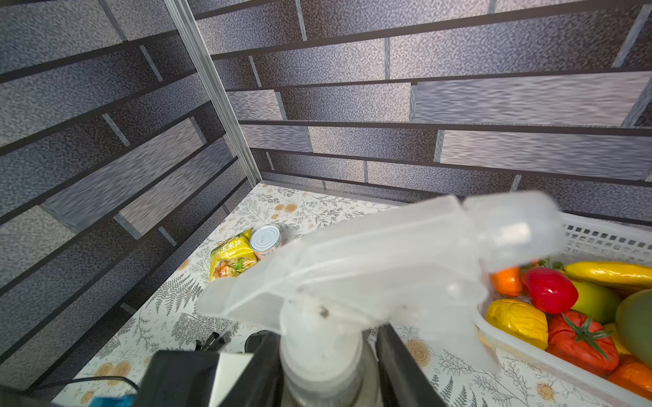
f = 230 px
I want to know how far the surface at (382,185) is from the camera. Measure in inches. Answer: 26.5 inches
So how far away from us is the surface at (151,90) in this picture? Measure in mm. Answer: 549 millimeters
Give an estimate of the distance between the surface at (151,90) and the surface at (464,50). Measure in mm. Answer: 687 millimeters
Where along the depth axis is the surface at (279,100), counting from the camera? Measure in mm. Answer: 639 millimeters
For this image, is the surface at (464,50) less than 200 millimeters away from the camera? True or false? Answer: false
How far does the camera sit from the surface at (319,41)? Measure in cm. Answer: 50.2 centimeters
